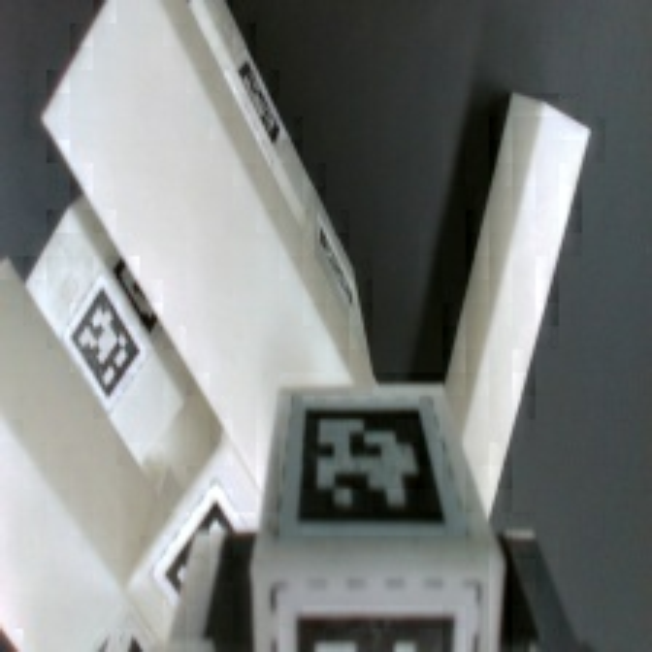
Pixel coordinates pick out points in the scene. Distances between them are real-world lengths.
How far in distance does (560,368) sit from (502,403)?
53 millimetres

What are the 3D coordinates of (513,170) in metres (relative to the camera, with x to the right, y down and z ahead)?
(0.077, -0.036, 0.194)

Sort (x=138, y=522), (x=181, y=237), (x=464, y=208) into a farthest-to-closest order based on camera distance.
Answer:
(x=464, y=208)
(x=138, y=522)
(x=181, y=237)

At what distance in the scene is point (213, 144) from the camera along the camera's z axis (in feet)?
0.359

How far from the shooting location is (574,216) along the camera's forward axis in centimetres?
21.6

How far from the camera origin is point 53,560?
0.422 ft

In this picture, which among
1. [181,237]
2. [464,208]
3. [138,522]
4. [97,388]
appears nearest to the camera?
[181,237]

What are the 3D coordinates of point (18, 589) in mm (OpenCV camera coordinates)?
(-88, 43, 130)

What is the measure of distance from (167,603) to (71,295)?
0.094 meters

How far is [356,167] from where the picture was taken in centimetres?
20.7

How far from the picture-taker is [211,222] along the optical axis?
4.42 inches

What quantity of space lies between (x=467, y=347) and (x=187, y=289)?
5.42 inches

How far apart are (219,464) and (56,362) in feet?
0.204

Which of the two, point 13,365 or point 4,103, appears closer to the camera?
point 13,365

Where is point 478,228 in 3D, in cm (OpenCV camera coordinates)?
(6.9, -2.4, 21.5)

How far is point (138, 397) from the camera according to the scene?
19.3cm

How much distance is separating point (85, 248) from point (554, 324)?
211 millimetres

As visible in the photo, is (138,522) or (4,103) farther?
(4,103)

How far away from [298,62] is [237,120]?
0.083m

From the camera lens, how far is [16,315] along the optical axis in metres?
0.138

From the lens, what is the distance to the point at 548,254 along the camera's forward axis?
18.8cm

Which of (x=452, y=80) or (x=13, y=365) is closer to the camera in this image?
(x=13, y=365)

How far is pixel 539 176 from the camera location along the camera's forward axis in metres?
0.183
